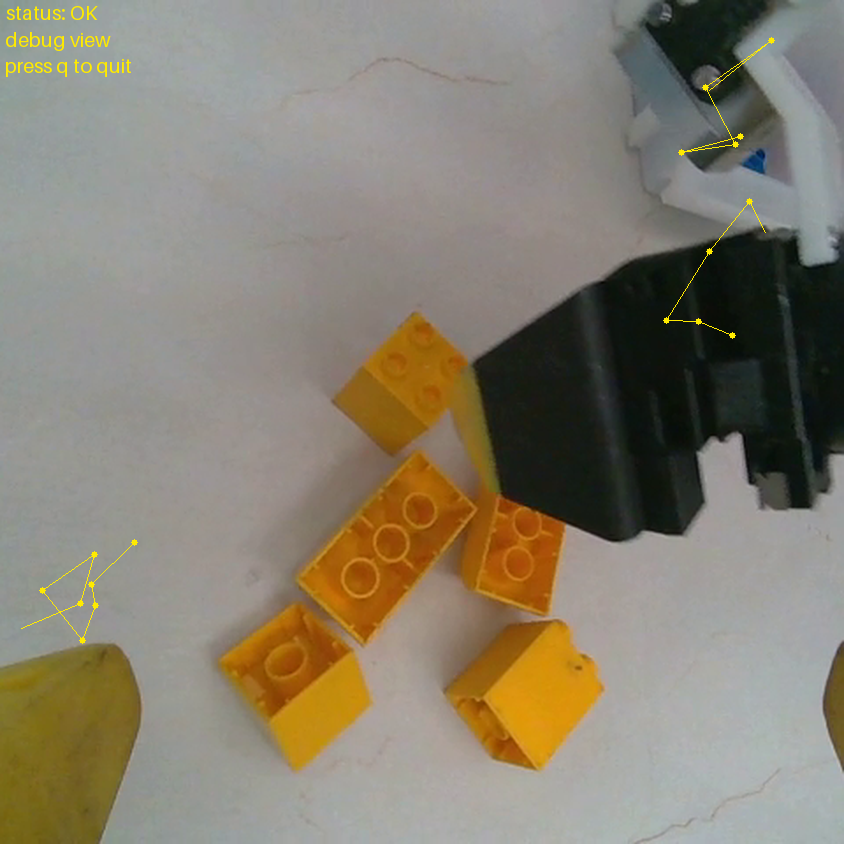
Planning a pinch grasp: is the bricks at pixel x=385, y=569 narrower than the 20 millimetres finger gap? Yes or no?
no

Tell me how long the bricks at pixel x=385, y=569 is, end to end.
approximately 63 millimetres

